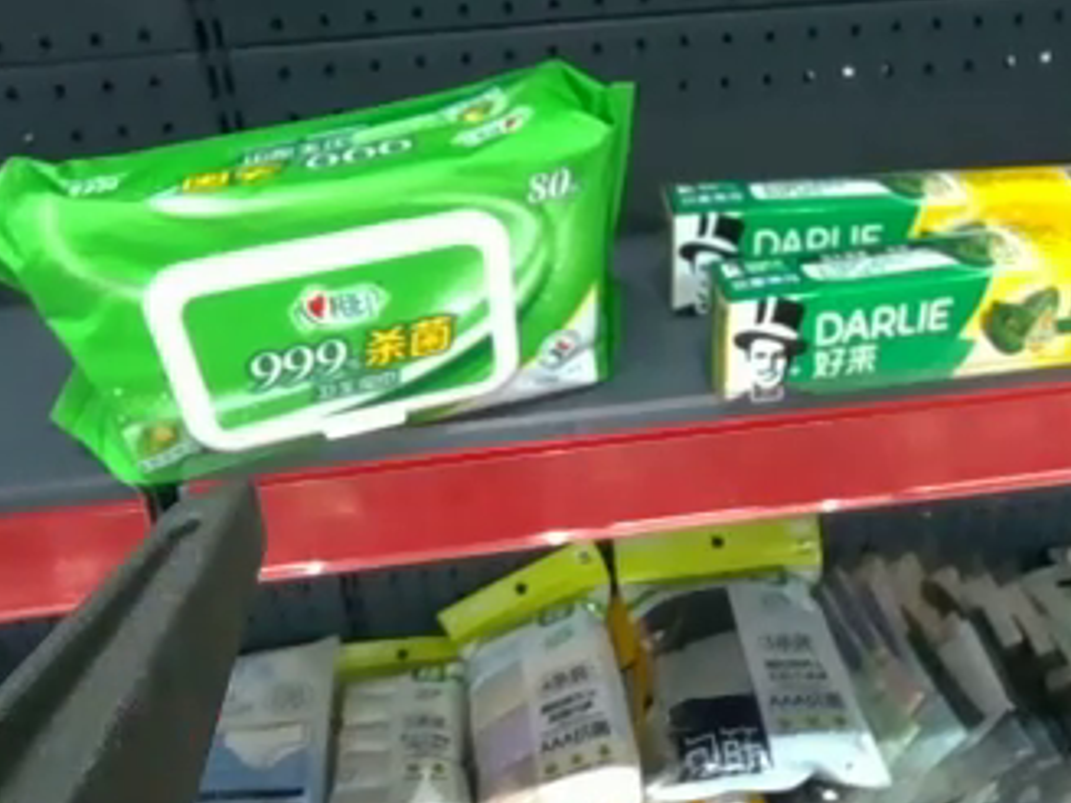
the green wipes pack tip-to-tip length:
18.8 cm
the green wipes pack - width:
10.7 cm
